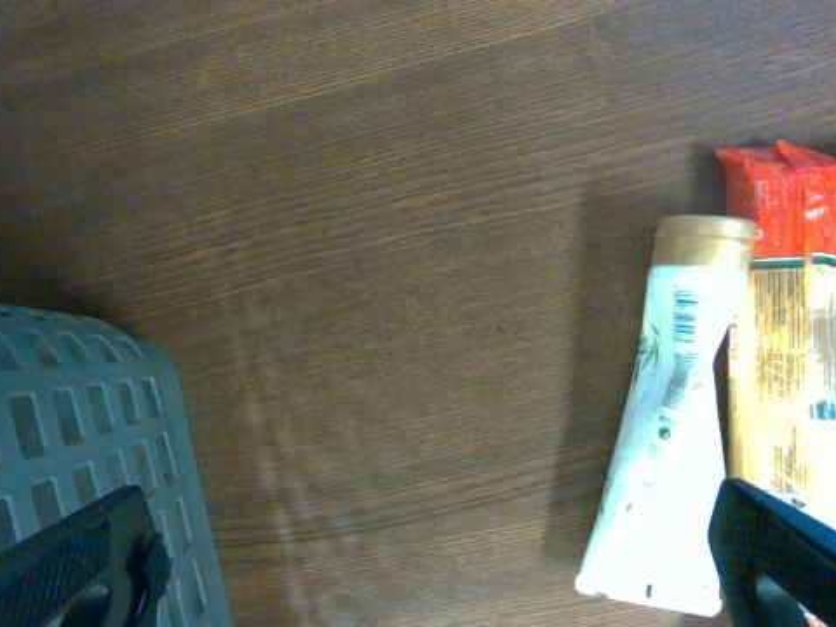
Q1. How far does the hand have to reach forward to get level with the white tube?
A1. Approx. 14.6 cm.

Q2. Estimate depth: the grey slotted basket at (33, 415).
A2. Approx. 21.9 cm.

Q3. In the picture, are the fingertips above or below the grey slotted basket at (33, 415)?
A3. Below.

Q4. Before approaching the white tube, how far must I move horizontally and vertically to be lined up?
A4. Right 11.7 cm and down 18.8 cm.

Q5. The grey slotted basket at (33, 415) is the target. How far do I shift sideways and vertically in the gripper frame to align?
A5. Left 15.7 cm and down 6.0 cm.

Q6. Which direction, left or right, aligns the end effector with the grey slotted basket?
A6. Left.

